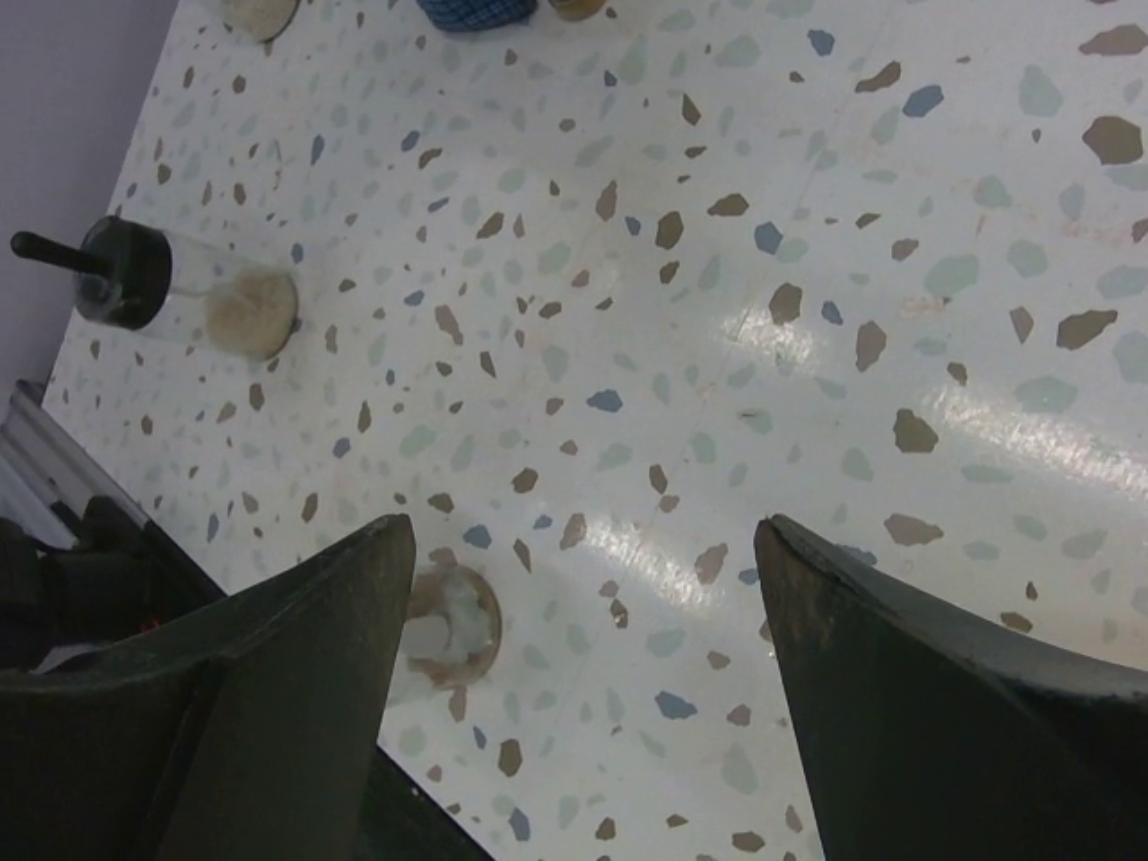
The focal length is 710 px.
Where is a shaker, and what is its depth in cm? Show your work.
Location: (153, 282)
Endpoints: (138, 332), (167, 232)
Span in the image = sqrt((167 - 138)**2 + (332 - 232)**2) = 104 px
Actual span ~ 6.1 cm
Distance from the camera = focal length * actual span / span in the image = 710 * 6.1 / 104 = 41.6 cm
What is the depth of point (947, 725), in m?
0.070
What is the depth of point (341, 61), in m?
0.481
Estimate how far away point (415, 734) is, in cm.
38.8
